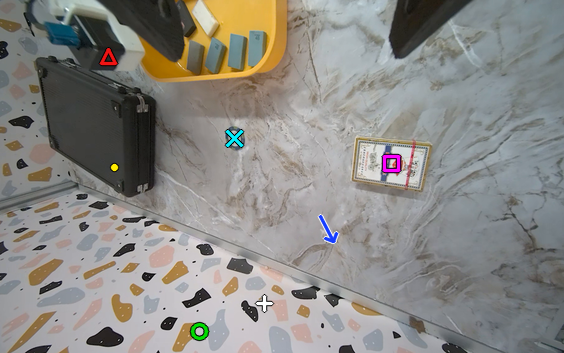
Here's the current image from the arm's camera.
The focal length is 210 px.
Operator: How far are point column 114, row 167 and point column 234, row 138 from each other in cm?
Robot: 28.0
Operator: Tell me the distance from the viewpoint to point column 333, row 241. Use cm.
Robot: 35.3
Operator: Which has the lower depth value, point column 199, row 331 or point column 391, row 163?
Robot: point column 391, row 163
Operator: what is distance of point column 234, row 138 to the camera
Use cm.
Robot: 37.2
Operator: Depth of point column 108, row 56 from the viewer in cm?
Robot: 18.4
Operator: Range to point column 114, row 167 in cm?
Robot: 44.4
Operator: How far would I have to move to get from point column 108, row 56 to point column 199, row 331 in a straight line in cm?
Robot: 36.4
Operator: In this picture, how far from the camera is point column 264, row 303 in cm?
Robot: 38.8
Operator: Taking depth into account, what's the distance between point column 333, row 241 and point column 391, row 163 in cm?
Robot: 15.5
